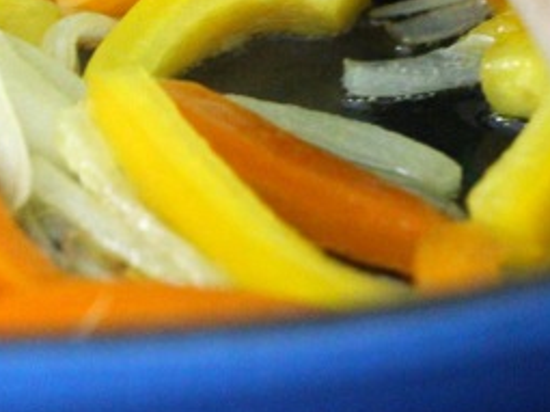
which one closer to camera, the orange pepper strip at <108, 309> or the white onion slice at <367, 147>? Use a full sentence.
Looking at the orange pepper strip at <108, 309> and the white onion slice at <367, 147>, what sits nearer the lens is the orange pepper strip.
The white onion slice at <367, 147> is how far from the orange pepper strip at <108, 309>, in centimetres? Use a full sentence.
The distance of the orange pepper strip at <108, 309> from the white onion slice at <367, 147> is about 7.6 centimeters.
